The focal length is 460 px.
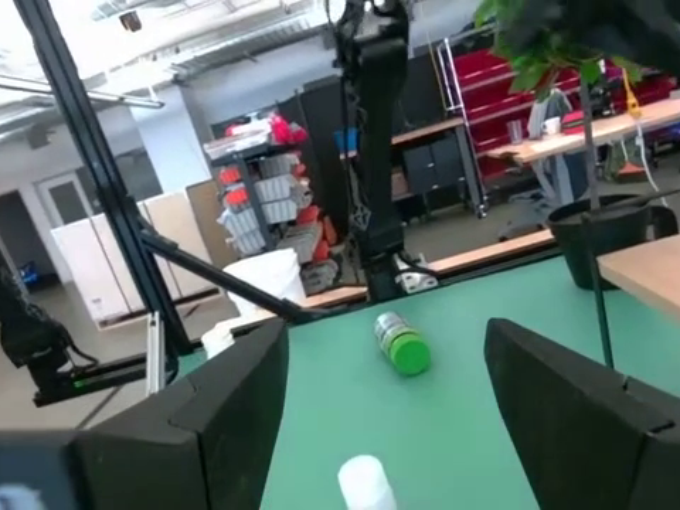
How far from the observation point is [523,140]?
281.8 centimetres

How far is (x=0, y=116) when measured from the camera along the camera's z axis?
4.16 m

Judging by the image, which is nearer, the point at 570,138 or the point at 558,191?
the point at 570,138

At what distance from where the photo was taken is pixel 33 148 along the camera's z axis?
13.942 feet

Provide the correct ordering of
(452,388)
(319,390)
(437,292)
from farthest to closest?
(437,292), (319,390), (452,388)

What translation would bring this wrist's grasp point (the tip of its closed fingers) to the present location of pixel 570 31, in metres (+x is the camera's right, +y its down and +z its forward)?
(0.143, -0.168, 0.194)

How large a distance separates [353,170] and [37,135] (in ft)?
15.33

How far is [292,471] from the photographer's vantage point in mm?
427

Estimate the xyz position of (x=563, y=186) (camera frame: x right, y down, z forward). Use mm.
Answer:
(1302, -400, 2652)

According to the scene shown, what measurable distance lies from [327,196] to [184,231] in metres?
1.29

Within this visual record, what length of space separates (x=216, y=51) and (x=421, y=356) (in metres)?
4.70

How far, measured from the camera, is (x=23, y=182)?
4284 mm

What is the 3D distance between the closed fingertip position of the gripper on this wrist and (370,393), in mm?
425

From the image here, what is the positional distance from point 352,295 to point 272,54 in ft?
14.35

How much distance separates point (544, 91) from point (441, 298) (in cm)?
31.7

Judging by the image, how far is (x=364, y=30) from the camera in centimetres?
52.9

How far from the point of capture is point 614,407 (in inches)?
2.48

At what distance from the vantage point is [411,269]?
2.472 feet

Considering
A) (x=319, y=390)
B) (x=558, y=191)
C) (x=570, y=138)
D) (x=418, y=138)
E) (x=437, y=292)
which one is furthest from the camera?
(x=418, y=138)

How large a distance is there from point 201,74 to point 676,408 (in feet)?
16.75

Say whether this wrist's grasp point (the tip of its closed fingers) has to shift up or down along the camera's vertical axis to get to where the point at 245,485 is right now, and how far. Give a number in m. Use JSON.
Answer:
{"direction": "down", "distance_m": 0.019}

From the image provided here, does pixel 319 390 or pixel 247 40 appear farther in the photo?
pixel 247 40

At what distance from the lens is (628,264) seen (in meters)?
0.30

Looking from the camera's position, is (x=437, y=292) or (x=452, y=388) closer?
(x=452, y=388)

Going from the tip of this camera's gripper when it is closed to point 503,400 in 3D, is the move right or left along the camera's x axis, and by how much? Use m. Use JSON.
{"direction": "right", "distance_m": 0.023}

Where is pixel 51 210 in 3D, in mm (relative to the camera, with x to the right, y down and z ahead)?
(-2747, -425, 4344)

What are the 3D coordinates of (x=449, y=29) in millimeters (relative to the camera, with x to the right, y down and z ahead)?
(970, -1990, 4015)
